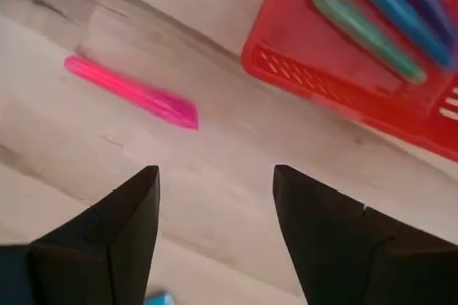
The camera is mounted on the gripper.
Hooking the red basket seen at (448, 113) and towing it rightward across the picture would take it which way, away from the centre or toward the centre?
=> Away from the centre
Would pulling the green marker seen at (333, 4) toward the pink marker seen at (151, 98) mean dragging it to the right in the image?
=> No
To drag the red basket seen at (448, 113) toward the centre of the photo, which way should it be pulled, right or left?
=> Left
Which half of a mirrored copy of this photo contains the pink marker seen at (151, 98), right or left?
=> Right
